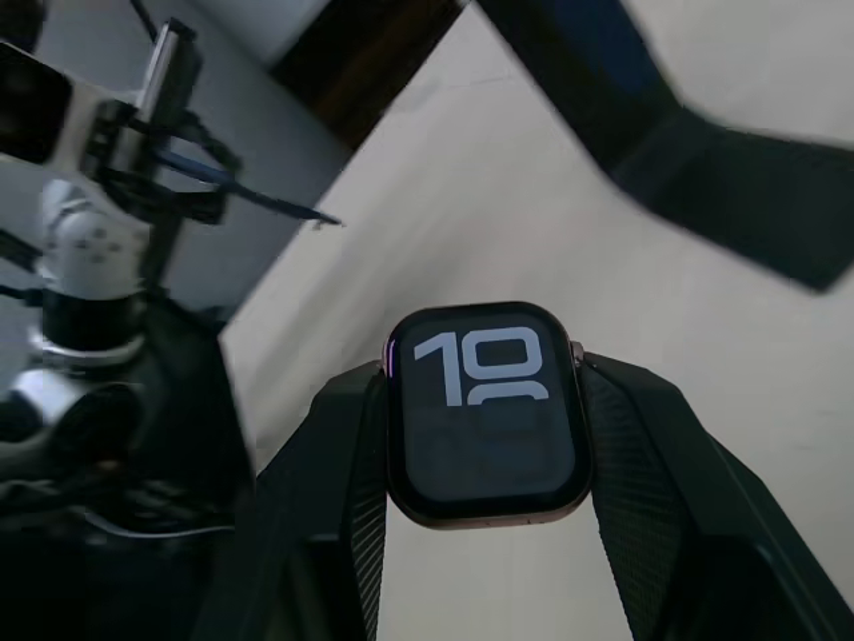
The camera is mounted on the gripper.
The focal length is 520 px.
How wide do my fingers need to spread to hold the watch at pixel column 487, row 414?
Probably around 3.3 cm.

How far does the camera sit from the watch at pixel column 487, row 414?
Looks like 8.7 cm.

